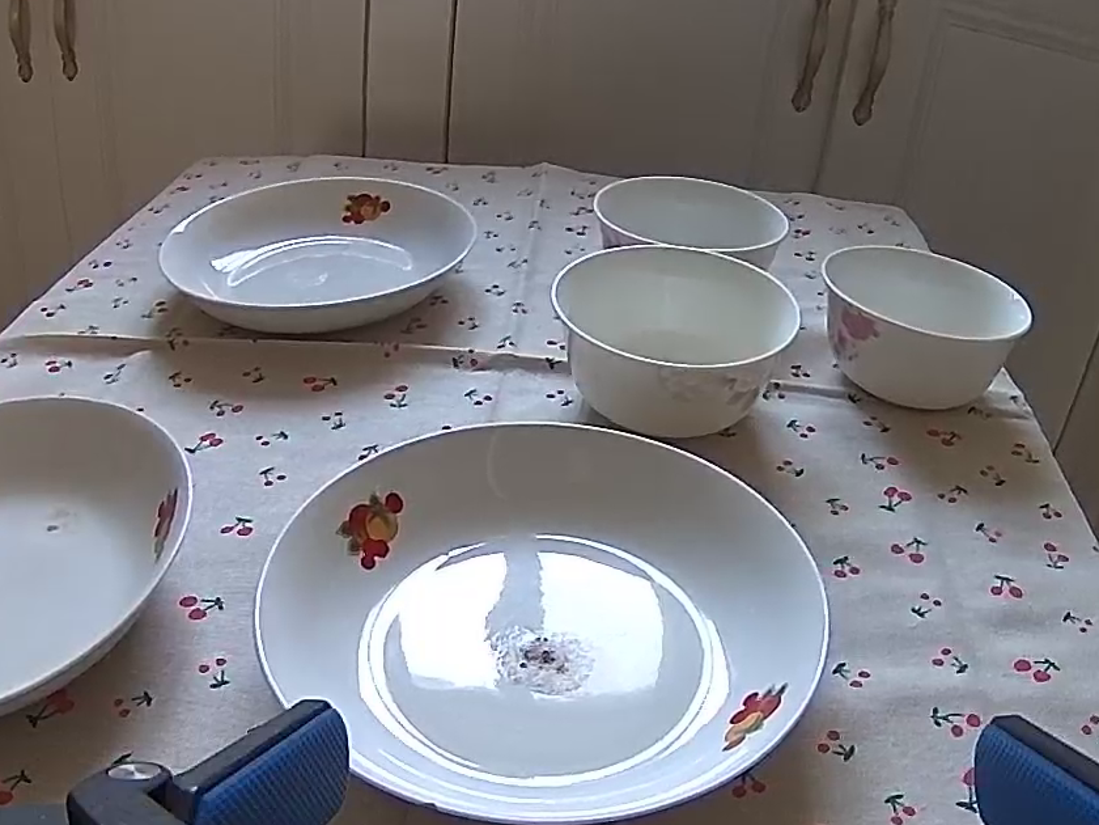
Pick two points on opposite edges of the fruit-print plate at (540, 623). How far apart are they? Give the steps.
Real span ≈ 17.5 cm
Edge pixels: (257, 623), (827, 623)
Span in pixels = 827 - 257 = 570 px
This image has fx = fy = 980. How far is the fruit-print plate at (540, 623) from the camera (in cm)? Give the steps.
Depth = focal length · real span / span in pixels = 980 · 17.5 / 570 = 30.1 cm
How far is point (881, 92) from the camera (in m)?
0.884
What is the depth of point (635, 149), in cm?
92.1
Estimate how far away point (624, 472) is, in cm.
36.1
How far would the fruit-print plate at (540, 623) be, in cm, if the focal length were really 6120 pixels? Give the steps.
Depth = focal length · real span / span in pixels = 6120 · 17.5 / 570 = 187.9 cm
